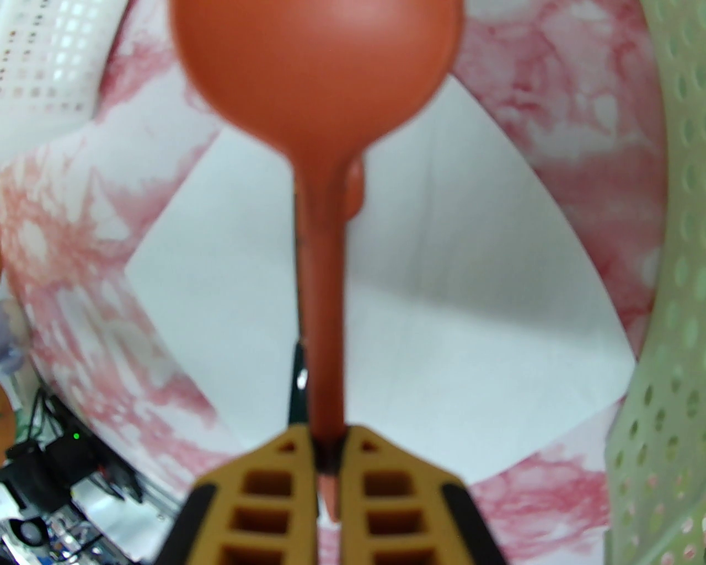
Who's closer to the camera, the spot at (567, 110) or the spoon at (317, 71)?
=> the spoon at (317, 71)
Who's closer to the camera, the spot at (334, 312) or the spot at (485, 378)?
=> the spot at (334, 312)
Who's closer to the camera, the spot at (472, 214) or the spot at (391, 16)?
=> the spot at (391, 16)
